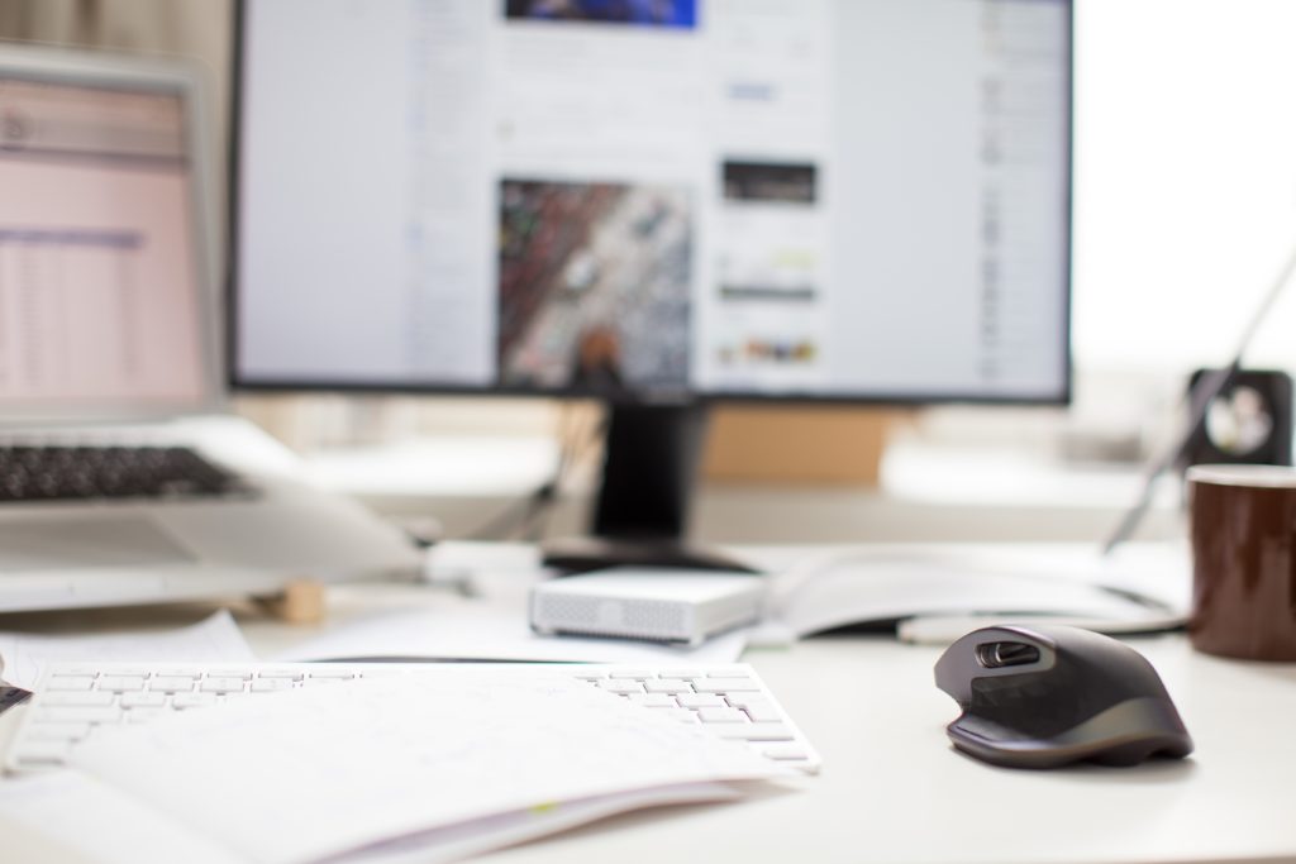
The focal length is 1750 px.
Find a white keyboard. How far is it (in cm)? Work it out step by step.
Position in the image: (224, 683)
Opposite edges: (31, 702), (781, 709)
Size in pixels = sqrt((781 - 31)**2 + (709 - 702)**2) = 750 px
Real size ~ 28.5 cm
Depth = focal length * real size / size in pixels = 1750 * 28.5 / 750 = 66.5 cm
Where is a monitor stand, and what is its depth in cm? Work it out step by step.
Position in the image: (643, 496)
Opposite edges: (614, 566), (673, 406)
Size in pixels = sqrt((673 - 614)**2 + (566 - 406)**2) = 171 px
Real size ~ 10.0 cm
Depth = focal length * real size / size in pixels = 1750 * 10.0 / 171 = 102.3 cm
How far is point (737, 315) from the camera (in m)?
0.978
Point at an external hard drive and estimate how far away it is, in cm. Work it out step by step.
Position in the image: (646, 604)
Opposite edges: (532, 606), (762, 601)
Size in pixels = sqrt((762 - 532)**2 + (606 - 601)**2) = 230 px
Real size ~ 10.6 cm
Depth = focal length * real size / size in pixels = 1750 * 10.6 / 230 = 80.7 cm
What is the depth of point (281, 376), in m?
0.959
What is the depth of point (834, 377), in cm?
98.2
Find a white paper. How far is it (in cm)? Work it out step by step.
Position in the image: (492, 641)
Opposite edges: (282, 653), (742, 649)
Size in pixels = sqrt((742 - 282)**2 + (653 - 649)**2) = 460 px
Real size ~ 20.7 cm
Depth = focal length * real size / size in pixels = 1750 * 20.7 / 460 = 78.8 cm
